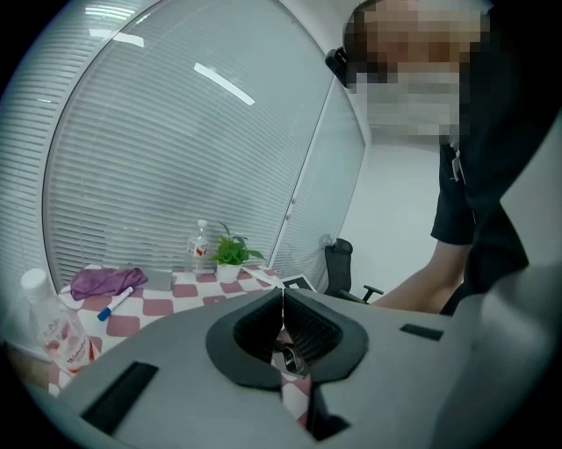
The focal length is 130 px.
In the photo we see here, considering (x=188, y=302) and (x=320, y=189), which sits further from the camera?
(x=320, y=189)

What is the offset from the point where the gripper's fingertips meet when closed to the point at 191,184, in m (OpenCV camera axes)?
(-0.345, -0.202, 0.324)

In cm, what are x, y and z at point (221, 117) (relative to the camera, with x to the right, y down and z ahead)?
(-23.5, -42.3, 41.3)

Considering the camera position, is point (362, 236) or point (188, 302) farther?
point (362, 236)

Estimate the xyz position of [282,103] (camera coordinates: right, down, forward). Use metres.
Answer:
(0.006, -0.644, 0.558)

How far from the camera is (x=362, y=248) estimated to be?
1.492m

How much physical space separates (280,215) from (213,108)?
63.2cm

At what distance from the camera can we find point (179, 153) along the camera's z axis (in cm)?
36.8

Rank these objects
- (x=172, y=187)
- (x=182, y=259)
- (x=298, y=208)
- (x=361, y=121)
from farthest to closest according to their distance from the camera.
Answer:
(x=361, y=121) > (x=298, y=208) > (x=182, y=259) > (x=172, y=187)

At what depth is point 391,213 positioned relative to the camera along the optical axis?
135.5 centimetres

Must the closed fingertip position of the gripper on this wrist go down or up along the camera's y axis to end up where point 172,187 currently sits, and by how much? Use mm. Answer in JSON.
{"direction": "up", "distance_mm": 185}

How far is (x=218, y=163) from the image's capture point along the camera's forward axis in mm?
477

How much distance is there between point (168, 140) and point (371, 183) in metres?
2.008

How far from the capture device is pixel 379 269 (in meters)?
1.335

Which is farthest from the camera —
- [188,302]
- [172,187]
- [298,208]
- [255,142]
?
[298,208]

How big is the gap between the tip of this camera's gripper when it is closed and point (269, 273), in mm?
645

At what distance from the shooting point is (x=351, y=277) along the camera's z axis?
150.0 cm

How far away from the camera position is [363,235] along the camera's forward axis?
151.0cm

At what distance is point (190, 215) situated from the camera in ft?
1.515

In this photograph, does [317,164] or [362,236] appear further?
[362,236]

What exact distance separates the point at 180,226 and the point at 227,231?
0.192m

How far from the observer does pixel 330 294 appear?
122.1 cm

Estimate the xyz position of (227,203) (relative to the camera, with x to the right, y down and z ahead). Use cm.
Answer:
(-23.7, -8.9, 56.0)

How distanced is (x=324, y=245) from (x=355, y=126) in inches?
56.51

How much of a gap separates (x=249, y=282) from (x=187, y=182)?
1.601ft

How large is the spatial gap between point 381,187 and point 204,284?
6.631ft

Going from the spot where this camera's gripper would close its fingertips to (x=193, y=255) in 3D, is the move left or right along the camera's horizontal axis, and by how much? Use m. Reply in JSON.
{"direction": "left", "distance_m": 0.315}
